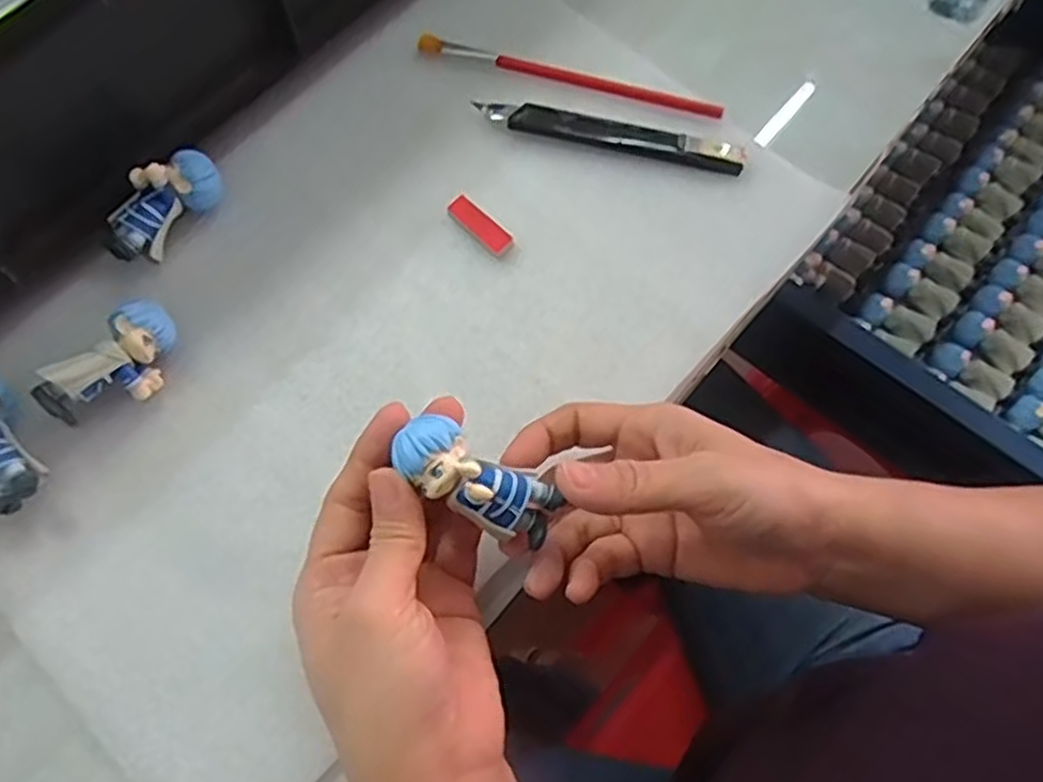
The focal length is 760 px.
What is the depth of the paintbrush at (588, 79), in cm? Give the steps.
Edges: (417, 43), (724, 116)
Physical span across the view ≈ 17.0 cm
Apparent span = sqrt((724 - 417)^2 + (116 - 43)^2) = 316 px
Depth = focal length * physical span / apparent span = 760 * 17.0 / 316 = 40.9 cm
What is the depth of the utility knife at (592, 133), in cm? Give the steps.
Edges: (475, 108), (745, 162)
Physical span across the view ≈ 14.2 cm
Apparent span = sqrt((745 - 475)^2 + (162 - 108)^2) = 275 px
Depth = focal length * physical span / apparent span = 760 * 14.2 / 275 = 39.2 cm
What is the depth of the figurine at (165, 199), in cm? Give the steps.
Edges: (109, 252), (207, 155)
Physical span across the view ≈ 6.5 cm
Apparent span = sqrt((207 - 109)^2 + (252 - 155)^2) = 138 px
Depth = focal length * physical span / apparent span = 760 * 6.5 / 138 = 35.8 cm
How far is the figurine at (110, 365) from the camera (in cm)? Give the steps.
Edges: (50, 415), (173, 319)
Physical span across the view ≈ 6.8 cm
Apparent span = sqrt((173 - 50)^2 + (415 - 319)^2) = 156 px
Depth = focal length * physical span / apparent span = 760 * 6.8 / 156 = 33.1 cm
